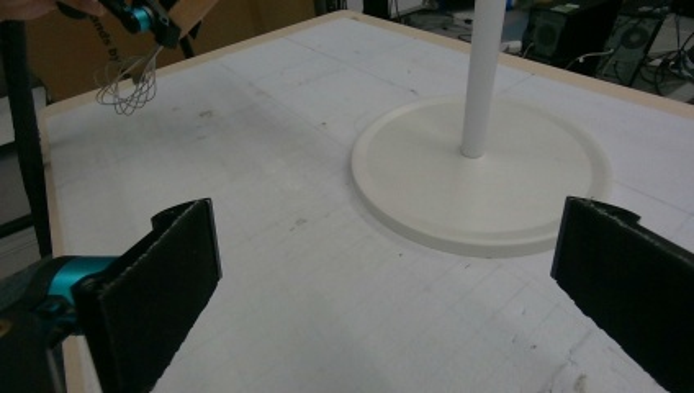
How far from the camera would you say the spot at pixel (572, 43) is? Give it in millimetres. 1436 millimetres
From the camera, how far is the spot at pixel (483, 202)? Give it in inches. 10.2 inches
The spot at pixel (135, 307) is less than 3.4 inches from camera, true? yes
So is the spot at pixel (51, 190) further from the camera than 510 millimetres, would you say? no
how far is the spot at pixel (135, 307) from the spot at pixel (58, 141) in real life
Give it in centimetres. 48.5 centimetres
